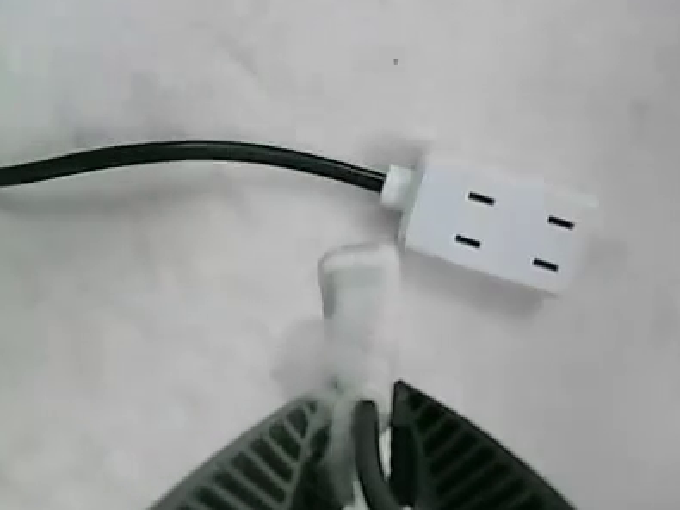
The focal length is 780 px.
What's the z-distance of the spot at pixel 338,55 from the camera in cm? 20.9
What's the z-distance of the spot at pixel 309,128 from the camera in cm? 21.7
What's the z-distance of the spot at pixel 117,476 from the camera in cm? 26.2
What's the z-distance of the spot at pixel 574,362 from the camera in cm? 23.4
What's the z-distance of the spot at pixel 216,421 from the camera in cm? 25.2
